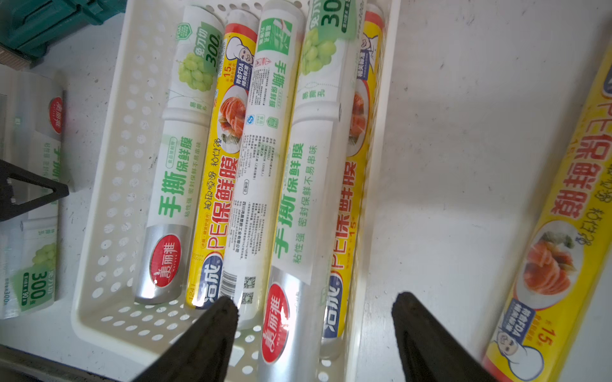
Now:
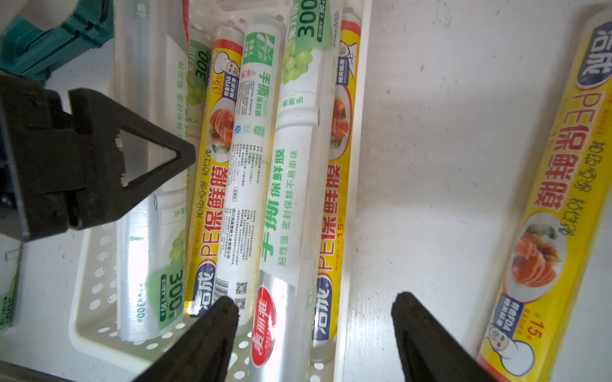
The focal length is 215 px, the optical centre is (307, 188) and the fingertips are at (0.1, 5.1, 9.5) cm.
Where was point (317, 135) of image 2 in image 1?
[337, 131]
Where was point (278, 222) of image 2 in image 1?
[294, 218]
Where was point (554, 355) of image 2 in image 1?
[562, 362]
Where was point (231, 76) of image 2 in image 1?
[244, 63]
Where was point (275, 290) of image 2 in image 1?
[288, 287]
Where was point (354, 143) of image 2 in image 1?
[374, 140]
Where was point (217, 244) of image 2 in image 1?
[225, 237]
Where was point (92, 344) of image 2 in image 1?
[95, 332]
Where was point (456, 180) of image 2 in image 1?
[471, 183]
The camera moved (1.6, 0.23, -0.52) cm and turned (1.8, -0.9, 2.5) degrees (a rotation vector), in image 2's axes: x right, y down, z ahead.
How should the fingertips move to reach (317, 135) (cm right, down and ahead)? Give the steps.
Match in image 1: (337, 131)
Lens distortion: small
With the camera's turn undone = (337, 131) rotated by (-1.8, 0.9, -2.5) degrees = (338, 137)
Parallax in x = 338 - 317 = 21 px
Pixels from centre = 338 - 307 = 31 px
Depth = (focal length * move right - pixels from centre * move ahead) / parallax = (215 * 1.6 - 31 * (-0.52)) / 21 = (344 - (-16.12)) / 21 = 360.12 / 21 = 17.1 cm
Right of the camera ~ 0.8 cm
Down from the camera ~ -3.9 cm
From the fingertips = (right, down, depth) - fingertips = (0.8, -3.9, 17.1) - (0.1, 5.1, 9.5) = (0.7, -9.0, 7.6) cm
Between the fingers? no
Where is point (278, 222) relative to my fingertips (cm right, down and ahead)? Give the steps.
Match in image 1: (294, 218)
Lens distortion: small
With the camera's turn undone = (294, 218) rotated by (-1.8, 0.9, -2.5) degrees = (299, 225)
Parallax in x = 299 - 278 = 21 px
Pixels from centre = 299 - 307 = -8 px
Depth = (focal length * move right - pixels from centre * move ahead) / parallax = (215 * 1.6 - (-8) * (-0.52)) / 21 = (344 - 4.16) / 21 = 339.84 / 21 = 16.2 cm
Right of the camera ~ -2.2 cm
Down from the camera ~ 2.4 cm
From the fingertips = (right, down, depth) - fingertips = (-2.2, 2.4, 16.2) - (0.1, 5.1, 9.5) = (-2.3, -2.7, 6.7) cm
Between the fingers? no
